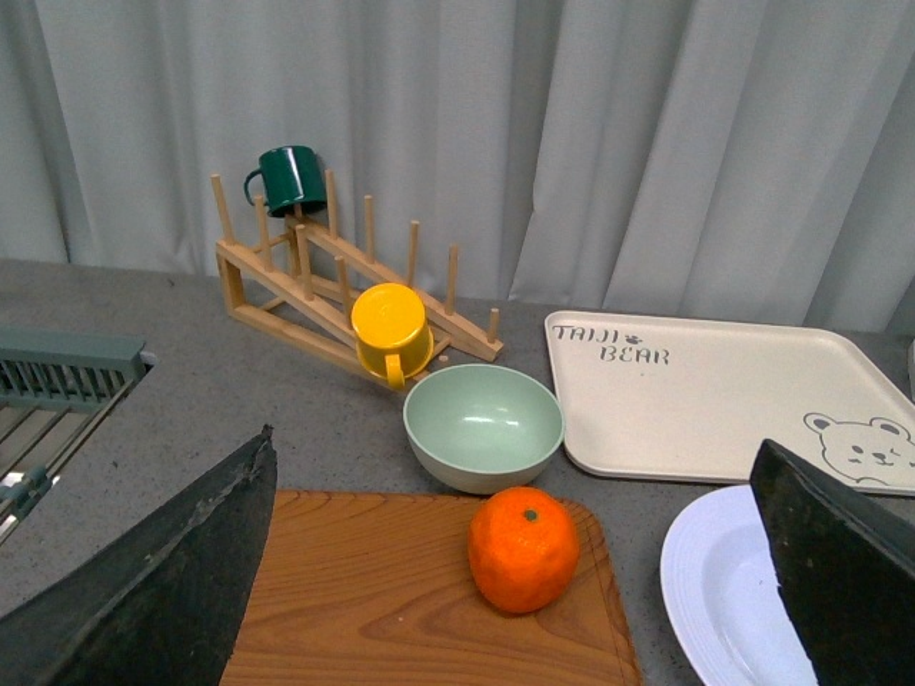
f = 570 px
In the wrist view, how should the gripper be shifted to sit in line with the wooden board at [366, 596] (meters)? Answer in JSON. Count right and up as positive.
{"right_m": -0.071, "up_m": -0.270}
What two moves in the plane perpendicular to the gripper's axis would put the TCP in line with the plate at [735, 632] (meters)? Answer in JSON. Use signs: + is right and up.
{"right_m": 0.177, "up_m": -0.286}
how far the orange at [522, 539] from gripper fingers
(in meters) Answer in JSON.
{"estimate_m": 0.272}
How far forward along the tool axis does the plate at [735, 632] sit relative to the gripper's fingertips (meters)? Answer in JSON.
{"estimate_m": 0.156}
